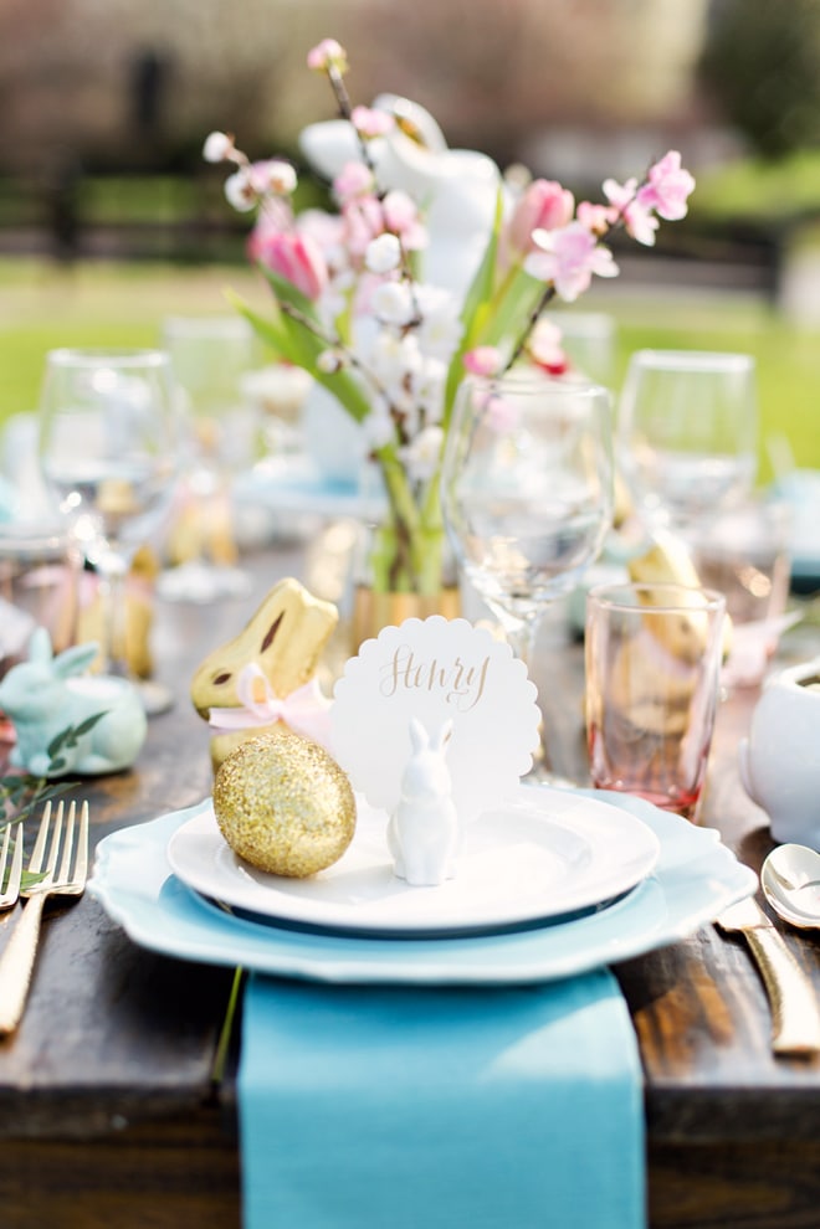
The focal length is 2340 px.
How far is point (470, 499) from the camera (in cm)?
122.8
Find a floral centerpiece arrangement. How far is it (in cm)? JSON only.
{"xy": [420, 284], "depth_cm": 137.0}
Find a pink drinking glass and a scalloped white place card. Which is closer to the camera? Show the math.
Pink drinking glass: pixel (652, 690), depth ~ 117.0 cm
Scalloped white place card: pixel (435, 697), depth ~ 106.4 cm
Depths: 106.4 < 117.0
Closer: scalloped white place card
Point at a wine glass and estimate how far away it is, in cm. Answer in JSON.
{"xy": [526, 492], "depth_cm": 130.1}
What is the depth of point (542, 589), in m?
1.22
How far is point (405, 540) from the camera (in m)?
1.42
